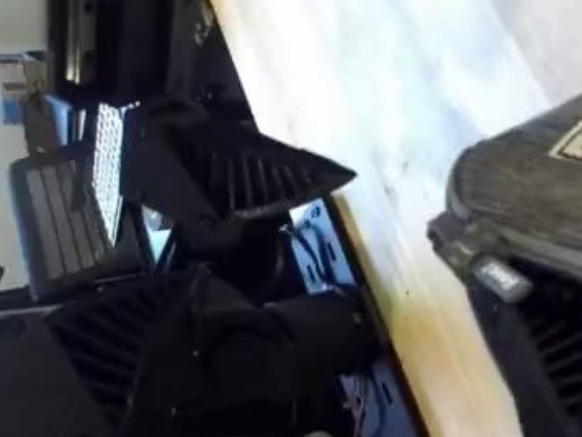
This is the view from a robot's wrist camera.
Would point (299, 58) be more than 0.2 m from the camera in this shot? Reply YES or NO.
YES.
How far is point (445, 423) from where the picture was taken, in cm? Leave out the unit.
37.3
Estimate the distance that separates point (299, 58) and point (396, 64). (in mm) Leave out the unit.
124
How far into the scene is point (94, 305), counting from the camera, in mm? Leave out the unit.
152
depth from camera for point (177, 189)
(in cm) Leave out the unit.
26.2
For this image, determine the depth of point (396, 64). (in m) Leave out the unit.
0.375
